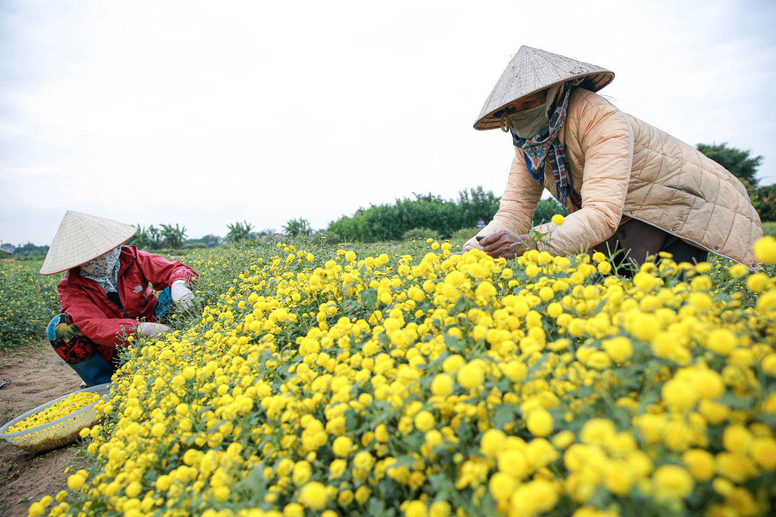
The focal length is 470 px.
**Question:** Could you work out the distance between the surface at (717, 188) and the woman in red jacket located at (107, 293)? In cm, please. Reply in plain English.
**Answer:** The real-world distance between the surface at (717, 188) and the woman in red jacket located at (107, 293) is approximately 235cm.

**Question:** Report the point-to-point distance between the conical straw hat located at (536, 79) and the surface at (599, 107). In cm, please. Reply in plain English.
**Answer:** The 3D distance between the conical straw hat located at (536, 79) and the surface at (599, 107) comes to 20cm.

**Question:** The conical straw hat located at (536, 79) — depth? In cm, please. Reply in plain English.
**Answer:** The distance from the camera to the conical straw hat located at (536, 79) comes out to 138cm.

